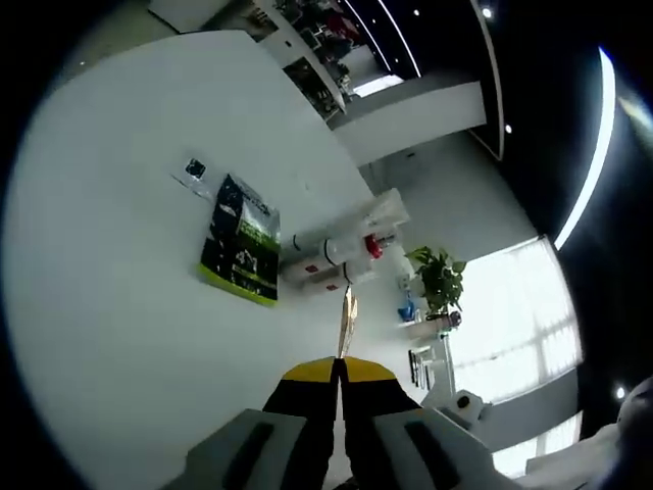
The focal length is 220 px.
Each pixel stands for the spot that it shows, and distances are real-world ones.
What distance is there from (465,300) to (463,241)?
0.726 m

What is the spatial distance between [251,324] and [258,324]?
1.1cm

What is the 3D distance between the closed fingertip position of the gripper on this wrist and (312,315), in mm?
217

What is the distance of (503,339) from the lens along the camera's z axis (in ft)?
5.508

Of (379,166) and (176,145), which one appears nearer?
(176,145)

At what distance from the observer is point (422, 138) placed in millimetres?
2328

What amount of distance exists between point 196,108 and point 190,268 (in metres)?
0.245

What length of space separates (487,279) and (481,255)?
29.3 centimetres

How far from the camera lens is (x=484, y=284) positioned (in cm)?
201.7

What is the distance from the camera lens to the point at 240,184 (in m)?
0.268

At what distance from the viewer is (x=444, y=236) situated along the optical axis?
8.017 ft

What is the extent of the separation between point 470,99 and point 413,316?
8.884 ft

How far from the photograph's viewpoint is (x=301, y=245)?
281 millimetres

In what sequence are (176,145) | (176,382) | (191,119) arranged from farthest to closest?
(191,119), (176,145), (176,382)

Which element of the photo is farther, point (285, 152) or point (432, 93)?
point (432, 93)

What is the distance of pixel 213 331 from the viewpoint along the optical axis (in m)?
0.178

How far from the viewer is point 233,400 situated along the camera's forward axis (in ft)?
0.529

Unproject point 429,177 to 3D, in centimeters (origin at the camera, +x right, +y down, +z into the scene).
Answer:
(138.0, -120.7, 283.4)

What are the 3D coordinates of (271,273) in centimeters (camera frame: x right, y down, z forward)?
(-8.3, 1.9, 27.2)

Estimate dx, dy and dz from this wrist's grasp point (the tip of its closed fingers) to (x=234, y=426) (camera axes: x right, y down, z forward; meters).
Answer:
(-0.030, 0.004, -0.076)

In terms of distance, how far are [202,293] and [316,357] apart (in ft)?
0.660

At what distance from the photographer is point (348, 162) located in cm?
93.5

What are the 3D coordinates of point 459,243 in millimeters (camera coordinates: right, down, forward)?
(1502, -182, 2316)

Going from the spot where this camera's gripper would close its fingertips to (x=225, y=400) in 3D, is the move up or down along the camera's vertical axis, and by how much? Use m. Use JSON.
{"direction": "down", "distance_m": 0.086}

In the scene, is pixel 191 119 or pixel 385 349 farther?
pixel 385 349

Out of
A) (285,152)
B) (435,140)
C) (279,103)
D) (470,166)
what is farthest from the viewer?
(435,140)

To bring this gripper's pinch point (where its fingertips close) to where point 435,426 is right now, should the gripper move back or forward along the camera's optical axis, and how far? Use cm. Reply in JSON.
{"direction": "back", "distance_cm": 7.8}
